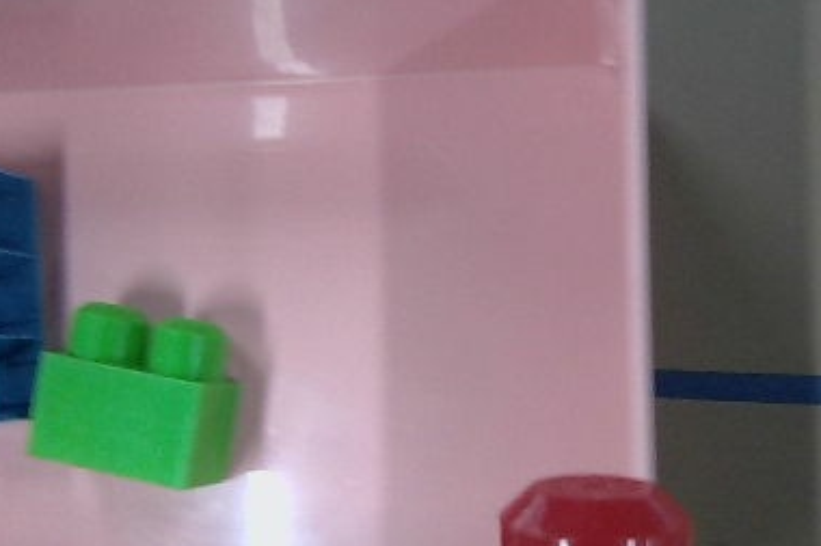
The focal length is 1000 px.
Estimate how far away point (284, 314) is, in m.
0.378
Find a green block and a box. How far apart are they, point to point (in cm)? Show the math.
Green block: at (137, 402), depth: about 34.6 cm
Box: at (348, 147), depth: about 37.5 cm
Difference across the image: about 11.5 cm
Depth difference = 37.5 - 34.6 = 2.9 cm
Straight-line distance = sqrt(difference across the image^2 + depth difference^2) = sqrt(11.5^2 + 2.9^2) = 11.9 cm
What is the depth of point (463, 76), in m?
0.366
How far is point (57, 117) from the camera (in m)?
0.397
